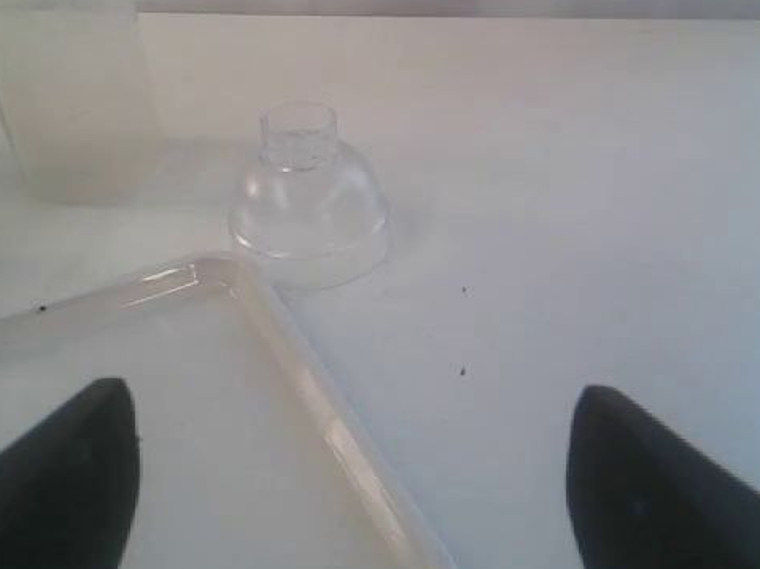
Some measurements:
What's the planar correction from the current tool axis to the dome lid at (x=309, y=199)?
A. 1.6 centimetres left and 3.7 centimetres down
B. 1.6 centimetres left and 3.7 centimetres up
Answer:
A
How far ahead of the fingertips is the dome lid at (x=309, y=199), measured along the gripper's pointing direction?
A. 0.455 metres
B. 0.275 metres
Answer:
B
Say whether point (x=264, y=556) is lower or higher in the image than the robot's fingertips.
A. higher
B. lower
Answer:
B
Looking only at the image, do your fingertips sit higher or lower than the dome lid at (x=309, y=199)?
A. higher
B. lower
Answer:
B
